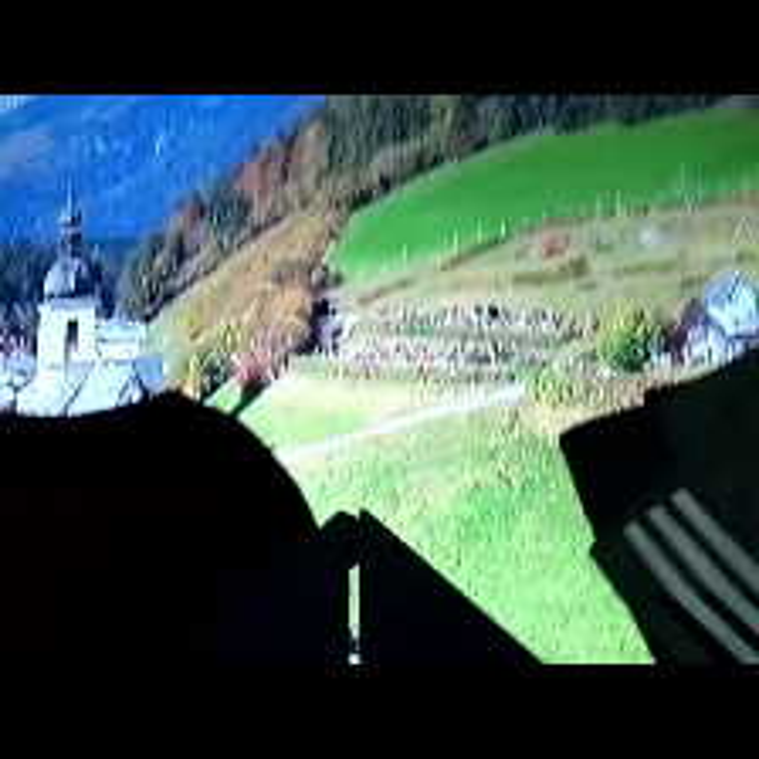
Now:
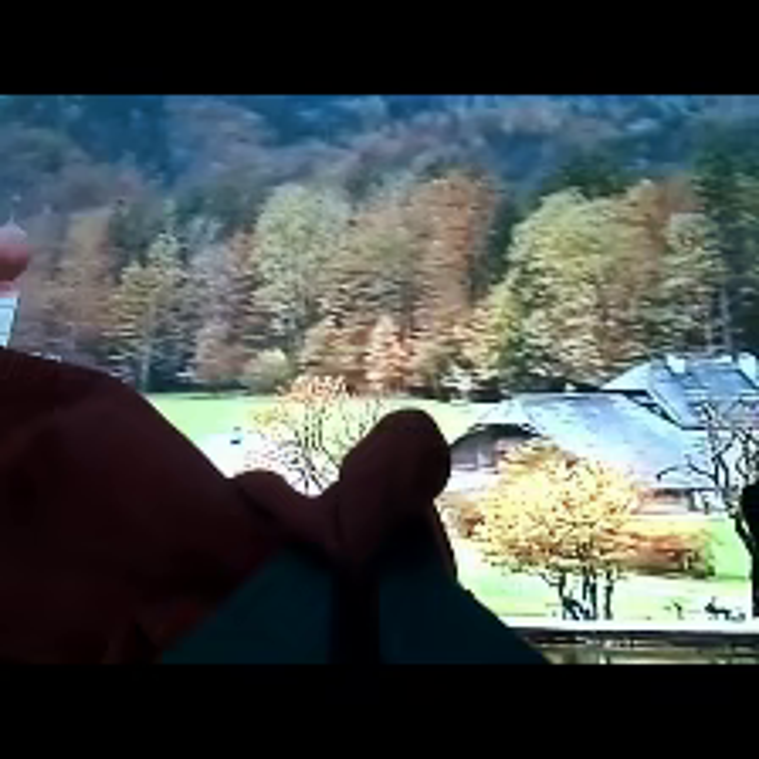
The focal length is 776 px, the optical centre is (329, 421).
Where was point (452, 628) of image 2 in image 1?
on the gripper
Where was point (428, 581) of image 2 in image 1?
on the gripper
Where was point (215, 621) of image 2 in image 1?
on the gripper
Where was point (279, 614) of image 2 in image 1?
on the gripper
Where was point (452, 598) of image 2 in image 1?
on the gripper
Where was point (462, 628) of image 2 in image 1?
on the gripper
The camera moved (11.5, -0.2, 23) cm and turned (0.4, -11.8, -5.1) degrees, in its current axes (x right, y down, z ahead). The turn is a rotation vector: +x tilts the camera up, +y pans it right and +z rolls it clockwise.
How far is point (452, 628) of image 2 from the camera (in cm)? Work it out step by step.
Same point in image 1: it moves with the camera, so can't triangulate
Estimated depth ~ 13.2 cm
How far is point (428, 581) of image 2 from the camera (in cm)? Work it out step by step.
Same point in image 1: it moves with the camera, so can't triangulate
Estimated depth ~ 15.1 cm
